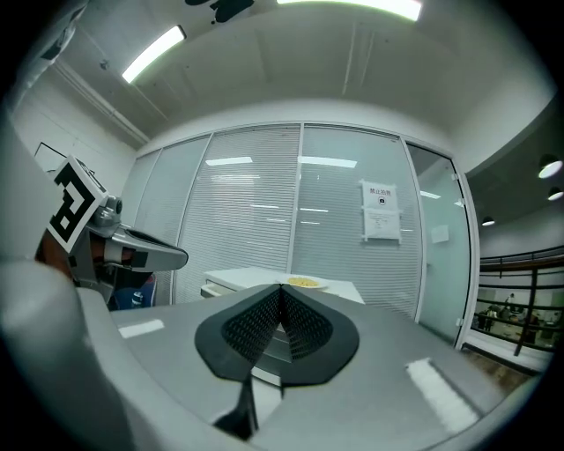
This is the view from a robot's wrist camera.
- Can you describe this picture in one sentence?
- A fisheye view from a gripper shows its dark ribbed fingers in front of a white surface with something yellow on it, with glass partition walls and blinds behind and another piece of equipment carrying a black-and-white marker on the left.
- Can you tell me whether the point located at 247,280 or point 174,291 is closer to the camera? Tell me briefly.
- The point located at 247,280.
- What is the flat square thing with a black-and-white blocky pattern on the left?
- A printed visual marker
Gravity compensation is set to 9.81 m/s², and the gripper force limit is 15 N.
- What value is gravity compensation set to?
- 9.81 m/s²
